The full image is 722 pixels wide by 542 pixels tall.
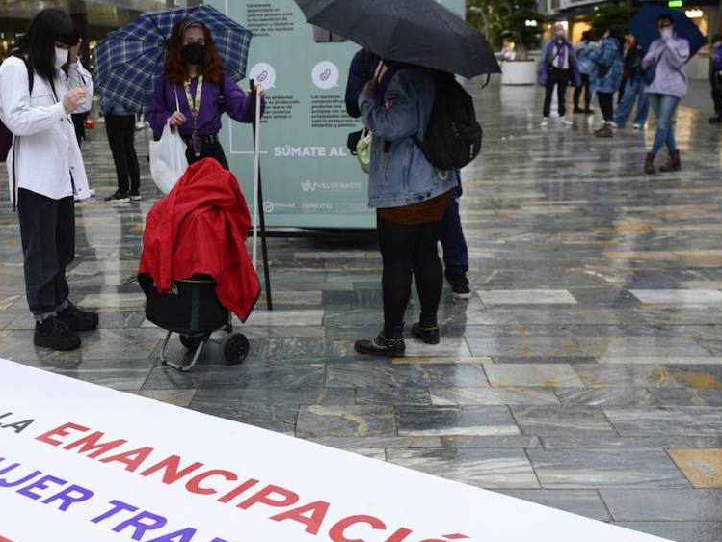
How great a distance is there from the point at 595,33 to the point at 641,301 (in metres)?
31.3

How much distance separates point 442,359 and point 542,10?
264ft

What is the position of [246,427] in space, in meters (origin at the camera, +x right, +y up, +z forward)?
(-0.50, -0.68, 4.30)

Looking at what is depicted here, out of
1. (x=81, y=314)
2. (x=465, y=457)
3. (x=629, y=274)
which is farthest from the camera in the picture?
(x=629, y=274)

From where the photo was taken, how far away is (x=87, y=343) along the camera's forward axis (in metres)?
5.57

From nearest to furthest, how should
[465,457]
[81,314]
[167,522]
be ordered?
[167,522] → [465,457] → [81,314]

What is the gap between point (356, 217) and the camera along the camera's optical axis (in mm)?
8101

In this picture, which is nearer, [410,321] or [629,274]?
[410,321]

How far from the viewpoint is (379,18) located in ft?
15.2

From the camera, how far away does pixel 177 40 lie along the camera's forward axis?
6.09m

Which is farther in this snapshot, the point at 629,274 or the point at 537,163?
the point at 537,163

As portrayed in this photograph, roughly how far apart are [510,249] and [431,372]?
3.16 meters

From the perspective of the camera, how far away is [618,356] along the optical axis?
5.37 m

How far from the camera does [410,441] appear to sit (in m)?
4.20

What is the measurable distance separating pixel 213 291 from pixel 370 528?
188 centimetres

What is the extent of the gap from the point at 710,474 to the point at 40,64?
3678 millimetres

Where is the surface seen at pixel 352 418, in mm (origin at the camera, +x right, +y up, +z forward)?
(-41, -658, 4458)

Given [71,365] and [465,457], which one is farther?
[71,365]

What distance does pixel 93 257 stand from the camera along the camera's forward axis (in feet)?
25.9

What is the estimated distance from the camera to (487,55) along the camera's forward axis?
15.4ft

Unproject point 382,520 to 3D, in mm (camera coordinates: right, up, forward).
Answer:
(73, -871, 3478)

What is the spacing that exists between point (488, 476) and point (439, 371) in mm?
1272

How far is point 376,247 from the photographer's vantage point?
27.1ft
